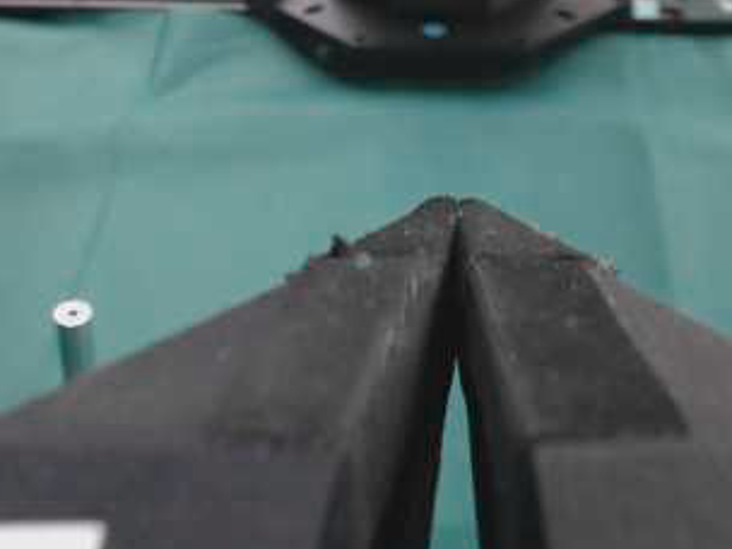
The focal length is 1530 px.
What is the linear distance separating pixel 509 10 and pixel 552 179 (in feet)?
0.34

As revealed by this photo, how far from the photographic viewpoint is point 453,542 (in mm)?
453

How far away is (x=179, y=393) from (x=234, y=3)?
62.7 centimetres

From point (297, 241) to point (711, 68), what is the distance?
8.41 inches

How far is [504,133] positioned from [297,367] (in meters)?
0.54

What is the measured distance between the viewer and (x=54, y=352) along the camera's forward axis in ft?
1.65

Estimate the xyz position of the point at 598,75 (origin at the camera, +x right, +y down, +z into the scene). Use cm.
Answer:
(9.8, -8.4, 64.3)

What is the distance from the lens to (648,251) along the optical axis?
55.0 cm

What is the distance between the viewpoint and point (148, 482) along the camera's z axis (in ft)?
0.20

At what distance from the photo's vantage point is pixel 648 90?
2.087 feet

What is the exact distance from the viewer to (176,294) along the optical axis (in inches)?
20.75

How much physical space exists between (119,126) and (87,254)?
0.254 feet

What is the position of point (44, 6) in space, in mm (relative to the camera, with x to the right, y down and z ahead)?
(-140, -117, 670)

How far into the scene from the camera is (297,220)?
56.2 centimetres

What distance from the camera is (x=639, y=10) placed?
2.217ft

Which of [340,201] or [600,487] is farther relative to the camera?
[340,201]

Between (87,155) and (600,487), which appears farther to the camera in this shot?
(87,155)

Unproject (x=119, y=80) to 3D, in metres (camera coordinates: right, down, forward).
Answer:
(-0.101, -0.079, 0.629)

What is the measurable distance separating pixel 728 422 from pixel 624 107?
56.9 centimetres

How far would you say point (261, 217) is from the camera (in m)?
0.56
